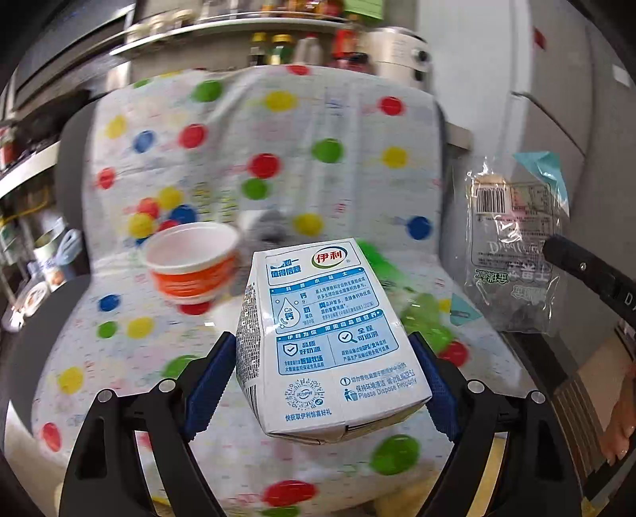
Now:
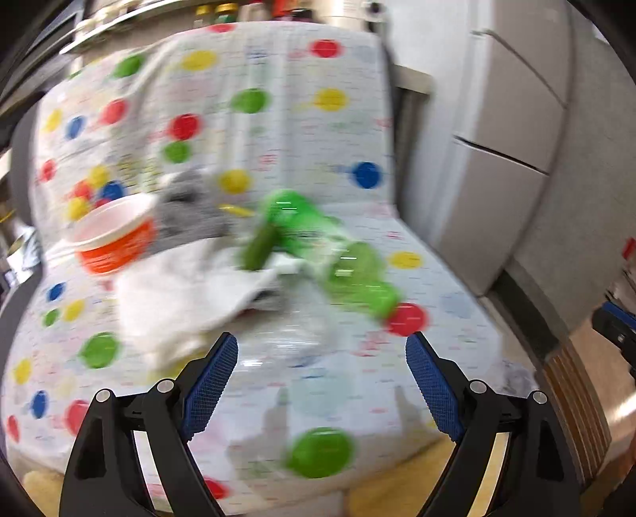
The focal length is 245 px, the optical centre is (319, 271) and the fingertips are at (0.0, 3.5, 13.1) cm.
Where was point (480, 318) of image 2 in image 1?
[507, 355]
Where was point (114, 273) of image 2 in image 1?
[195, 298]
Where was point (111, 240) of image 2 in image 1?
[199, 269]
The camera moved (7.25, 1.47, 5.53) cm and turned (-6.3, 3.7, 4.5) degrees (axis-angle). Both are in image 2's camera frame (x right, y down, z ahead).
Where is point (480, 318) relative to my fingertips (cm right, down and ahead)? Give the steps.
In image 1: (507, 355)
Lens distortion: too large to triangulate
Estimated depth ≈ 23.1 cm
Right of the camera ≈ 18.2 cm
Down from the camera ≈ 5.4 cm
From the fingertips = (right, down, depth) − fingertips = (18.2, 5.4, 23.1) − (0.0, 3.5, 13.1) = (18.2, 1.9, 10.0) cm
If I closed now, would that point be between the fingertips? no
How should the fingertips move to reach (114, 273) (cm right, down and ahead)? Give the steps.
In image 1: (195, 298)
Lens distortion: too large to triangulate
Estimated depth ≈ 21.8 cm
Right of the camera ≈ -24.7 cm
Down from the camera ≈ 0.2 cm
From the fingertips = (right, down, depth) − fingertips = (-24.7, 0.2, 21.8) − (0.0, 3.5, 13.1) = (-24.7, -3.3, 8.7) cm
If I closed now, would that point be between the fingertips? no
